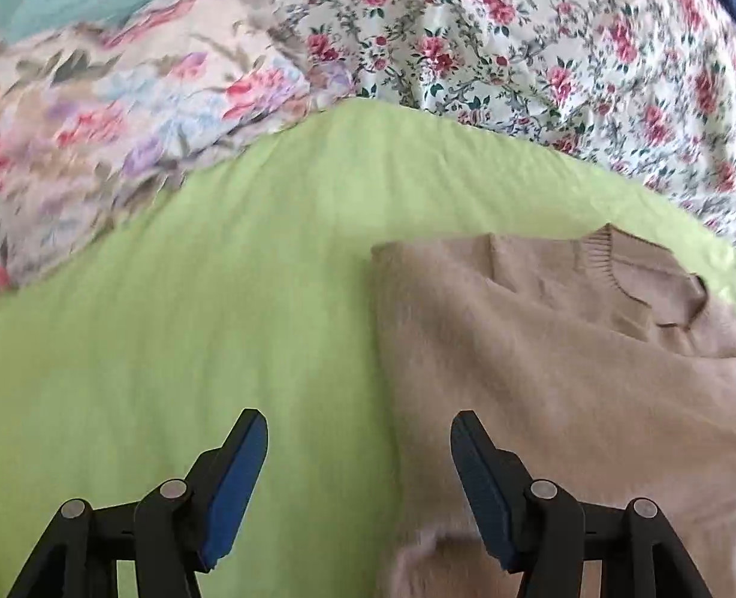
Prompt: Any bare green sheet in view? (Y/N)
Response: Y

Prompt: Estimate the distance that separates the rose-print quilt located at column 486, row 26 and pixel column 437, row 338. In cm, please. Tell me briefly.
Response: Close to 35.1 centimeters.

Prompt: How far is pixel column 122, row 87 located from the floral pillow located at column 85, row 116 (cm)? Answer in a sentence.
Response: The distance is about 4.2 centimeters.

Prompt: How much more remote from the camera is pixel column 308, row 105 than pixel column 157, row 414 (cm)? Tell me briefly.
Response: By about 20.3 centimeters.

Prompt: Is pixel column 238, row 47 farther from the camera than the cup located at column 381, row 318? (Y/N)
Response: I can't spot any cup.

